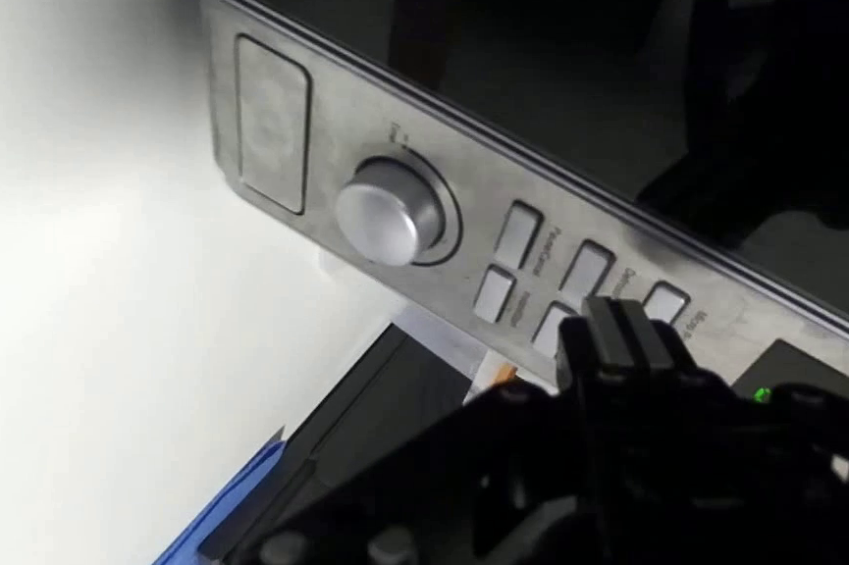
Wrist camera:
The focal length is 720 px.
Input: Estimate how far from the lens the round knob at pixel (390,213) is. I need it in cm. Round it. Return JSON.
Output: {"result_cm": 20}
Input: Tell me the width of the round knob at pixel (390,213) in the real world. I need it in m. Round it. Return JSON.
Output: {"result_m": 0.03}
